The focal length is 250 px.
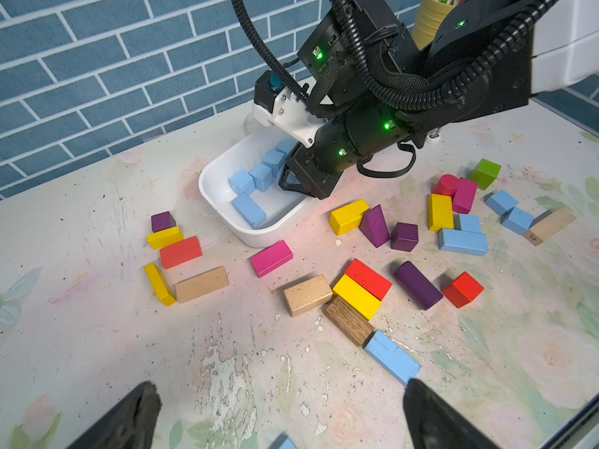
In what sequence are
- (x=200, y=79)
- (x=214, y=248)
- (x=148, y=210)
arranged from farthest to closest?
1. (x=200, y=79)
2. (x=148, y=210)
3. (x=214, y=248)

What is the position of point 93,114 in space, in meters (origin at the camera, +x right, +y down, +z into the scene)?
(-0.386, -0.192, 0.451)

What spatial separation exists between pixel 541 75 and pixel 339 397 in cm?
31.8

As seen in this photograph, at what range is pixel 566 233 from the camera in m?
0.422

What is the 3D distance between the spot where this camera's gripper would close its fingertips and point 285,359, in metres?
0.245

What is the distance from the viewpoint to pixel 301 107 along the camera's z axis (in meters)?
0.302

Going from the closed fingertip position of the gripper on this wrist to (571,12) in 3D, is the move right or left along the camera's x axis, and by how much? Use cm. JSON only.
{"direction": "right", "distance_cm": 15.0}

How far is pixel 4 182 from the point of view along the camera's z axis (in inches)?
16.71

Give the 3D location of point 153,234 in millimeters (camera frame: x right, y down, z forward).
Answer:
(-231, 16, 376)

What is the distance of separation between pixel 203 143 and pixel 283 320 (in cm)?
38.0

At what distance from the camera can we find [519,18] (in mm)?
162

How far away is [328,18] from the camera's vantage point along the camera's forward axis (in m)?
0.203

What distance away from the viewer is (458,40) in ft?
0.619

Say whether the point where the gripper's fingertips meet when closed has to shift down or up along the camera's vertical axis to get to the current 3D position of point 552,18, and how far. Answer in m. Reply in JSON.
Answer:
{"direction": "up", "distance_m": 0.161}

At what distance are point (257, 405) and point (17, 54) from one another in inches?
22.68

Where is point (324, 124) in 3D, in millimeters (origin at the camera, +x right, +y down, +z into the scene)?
(27, -109, 308)

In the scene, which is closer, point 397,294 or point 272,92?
point 272,92

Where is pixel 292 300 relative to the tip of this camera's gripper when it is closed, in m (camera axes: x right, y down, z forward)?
(-0.003, 0.038, 0.233)

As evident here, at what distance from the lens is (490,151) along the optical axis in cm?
51.2

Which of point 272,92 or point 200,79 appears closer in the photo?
point 272,92

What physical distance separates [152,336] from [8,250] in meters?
0.316

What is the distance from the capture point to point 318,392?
295mm

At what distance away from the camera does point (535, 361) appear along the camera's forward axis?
1.063 feet

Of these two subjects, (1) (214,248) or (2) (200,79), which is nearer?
(1) (214,248)

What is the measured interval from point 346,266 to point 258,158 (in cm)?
24.2

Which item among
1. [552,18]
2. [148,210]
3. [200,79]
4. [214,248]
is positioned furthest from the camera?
[200,79]
